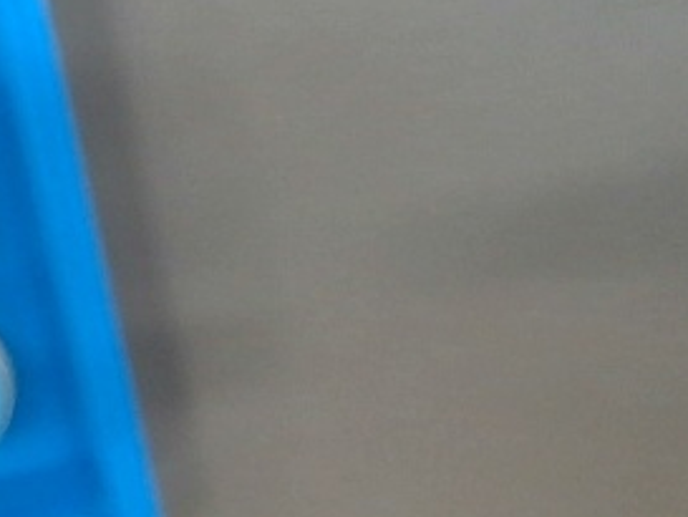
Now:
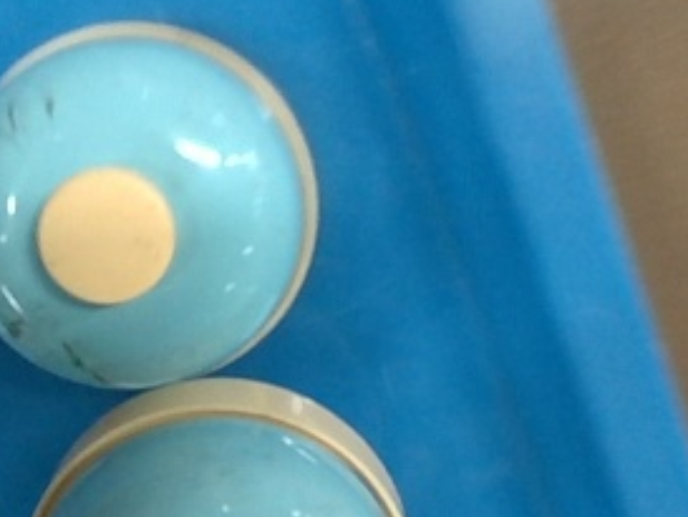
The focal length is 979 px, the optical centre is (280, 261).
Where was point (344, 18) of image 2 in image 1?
[2, 119]
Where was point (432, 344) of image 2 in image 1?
[34, 292]
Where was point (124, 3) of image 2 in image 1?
out of view
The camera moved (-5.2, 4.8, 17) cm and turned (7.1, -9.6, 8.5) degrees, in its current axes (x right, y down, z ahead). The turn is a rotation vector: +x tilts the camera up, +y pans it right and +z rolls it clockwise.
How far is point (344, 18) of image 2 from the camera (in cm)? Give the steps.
Same point in image 1: (2, 119)
Lens distortion: small
Corrected for the turn = (2, 119) rotated by (-7.1, 9.6, -8.5) degrees = (166, 273)
Parallax in y = 273 − 18 = 255 px
Pixels from centre = 273 − 261 = 12 px
Depth = (focal length × move down − pixels from centre × move ahead) / parallax = (979 × 4.8 − 12 × 17) / 255 = (4699.2 − 204) / 255 = 4495.2 / 255 = 17.6 cm
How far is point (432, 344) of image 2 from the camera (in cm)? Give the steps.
Same point in image 1: (34, 292)
Lens distortion: small
Corrected for the turn = (34, 292) rotated by (-7.1, 9.6, -8.5) degrees = (216, 436)
Parallax in x = 216 − 432 = -216 px
Pixels from centre = 216 − 280 = -64 px
Depth = (focal length × move right − pixels from centre × move ahead) / parallax = (979 × (-5.2) − (-64) × 17) / (-216) = (-5090.8 − (-1088)) / (-216) = -4002.8 / (-216) = 18.5 cm
